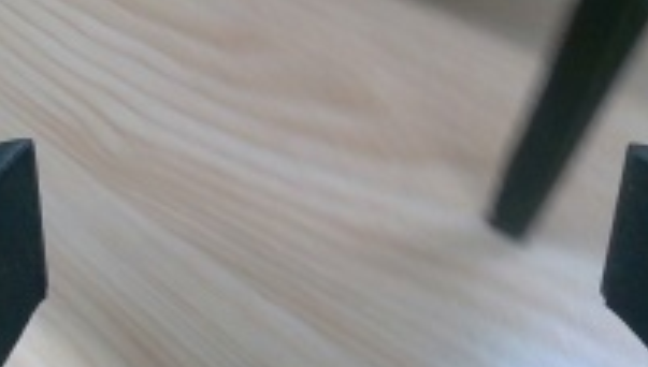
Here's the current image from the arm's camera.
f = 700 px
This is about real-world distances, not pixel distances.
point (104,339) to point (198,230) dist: 4 centimetres.
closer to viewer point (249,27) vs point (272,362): Point (272,362).
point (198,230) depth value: 18 centimetres.
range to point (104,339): 16 centimetres.
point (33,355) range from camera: 16 centimetres.
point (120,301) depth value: 17 centimetres.
